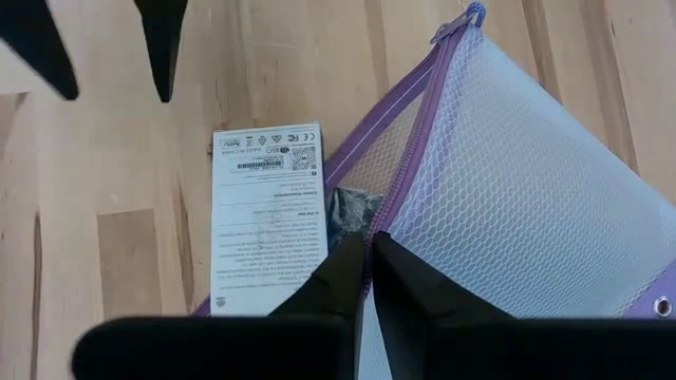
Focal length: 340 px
how far apart pixel (643, 68) and pixel (56, 192)
[m] Roughly is fine. Digits only. 0.44
Could you work out the distance between pixel (78, 196) and pixel (667, 347) in m? Roughly is fine. Digits only. 0.31
Measure how far pixel (116, 269) and pixel (395, 311) are from each other. [m] Roughly is fine. Digits only. 0.24
Is pixel (78, 196) less than 0.1 m out from the lens? Reply YES or NO. NO
Give me the range from the camera to pixel (643, 68). [m] Roughly is fine. Digits only. 0.24
Depth comparison between pixel (56, 192) and pixel (667, 347): which is farther? pixel (56, 192)
What depth does the camera see pixel (514, 25) at in m? Roughly is fine. Digits only. 0.25
Quick one: depth of pixel (395, 311) in m? Roughly is fine. Digits only. 0.08
